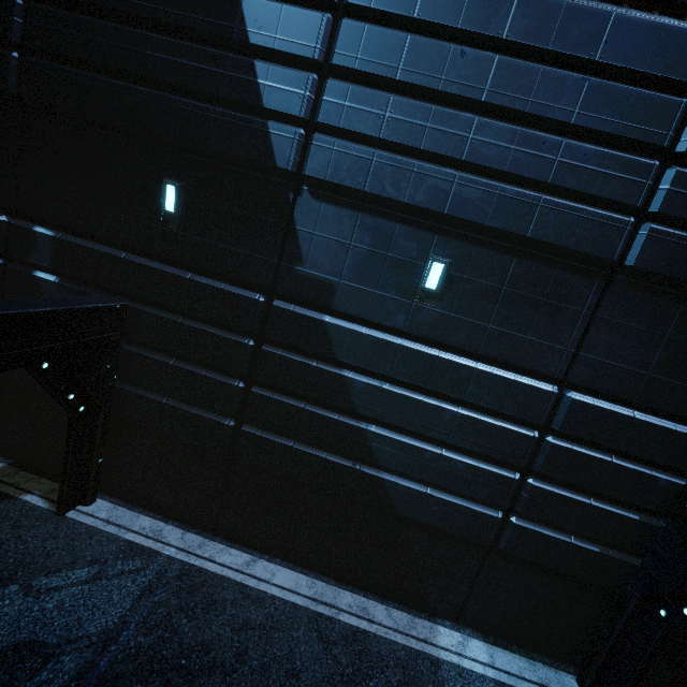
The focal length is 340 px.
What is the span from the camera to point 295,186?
6.68 m

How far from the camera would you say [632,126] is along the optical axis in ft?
18.3

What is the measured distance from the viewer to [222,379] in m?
7.34

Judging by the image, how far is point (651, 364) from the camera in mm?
6355

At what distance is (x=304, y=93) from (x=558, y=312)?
20.1ft

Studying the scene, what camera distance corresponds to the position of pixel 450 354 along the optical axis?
263 inches

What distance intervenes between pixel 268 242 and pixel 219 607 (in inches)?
286

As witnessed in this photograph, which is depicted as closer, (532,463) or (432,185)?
(432,185)

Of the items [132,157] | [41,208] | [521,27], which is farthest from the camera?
[41,208]

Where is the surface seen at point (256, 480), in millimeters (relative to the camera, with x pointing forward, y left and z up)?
(7875, 2006, -3138)

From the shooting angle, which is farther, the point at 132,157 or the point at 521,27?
the point at 132,157

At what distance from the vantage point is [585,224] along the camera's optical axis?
19.4 ft

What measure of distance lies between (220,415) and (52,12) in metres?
8.40

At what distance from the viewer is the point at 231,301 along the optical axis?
22.9 feet

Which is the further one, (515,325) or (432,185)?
(515,325)

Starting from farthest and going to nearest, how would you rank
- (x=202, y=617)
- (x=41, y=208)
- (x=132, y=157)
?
(x=41, y=208) → (x=132, y=157) → (x=202, y=617)

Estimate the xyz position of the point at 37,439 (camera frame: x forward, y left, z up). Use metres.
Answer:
(8.49, 7.58, -2.38)

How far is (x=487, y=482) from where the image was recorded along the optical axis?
6934mm

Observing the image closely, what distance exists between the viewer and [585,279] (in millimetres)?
6258

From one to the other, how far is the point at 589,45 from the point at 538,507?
8.15 m

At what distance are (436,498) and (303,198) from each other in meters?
6.64

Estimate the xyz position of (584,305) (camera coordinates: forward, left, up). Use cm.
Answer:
(633, -444, 70)

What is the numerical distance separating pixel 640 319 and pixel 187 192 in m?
8.98
